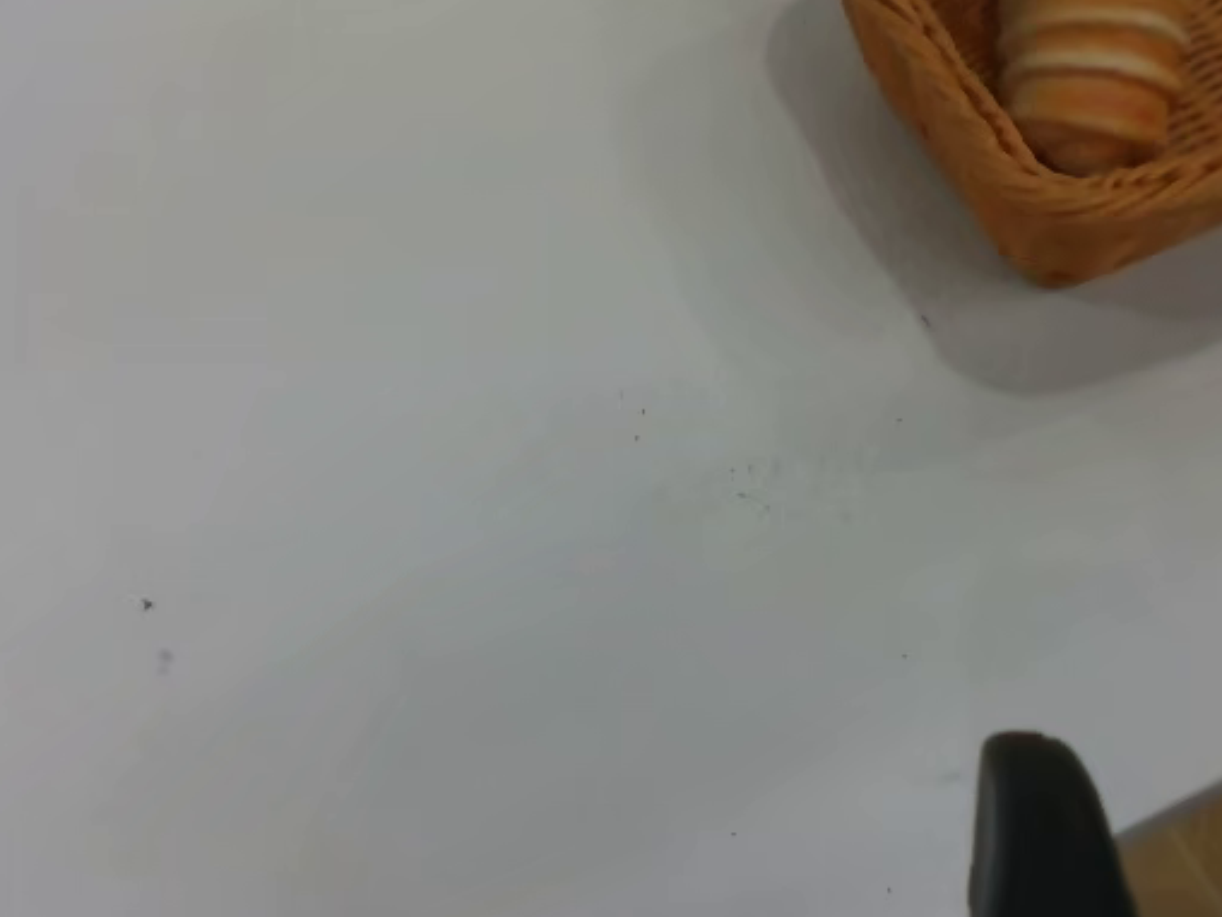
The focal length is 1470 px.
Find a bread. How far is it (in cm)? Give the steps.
Location: (1083, 30)
Edges: (1001, 38), (1187, 41)
Span in the image = √((1187 − 1001)² + (41 − 38)²) = 186 px
Actual span ≈ 6.1 cm
Distance = focal length × actual span / span in the image = 1470 × 6.1 / 186 = 48.2 cm
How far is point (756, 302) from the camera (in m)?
0.516
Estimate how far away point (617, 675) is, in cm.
45.2
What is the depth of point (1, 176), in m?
0.556
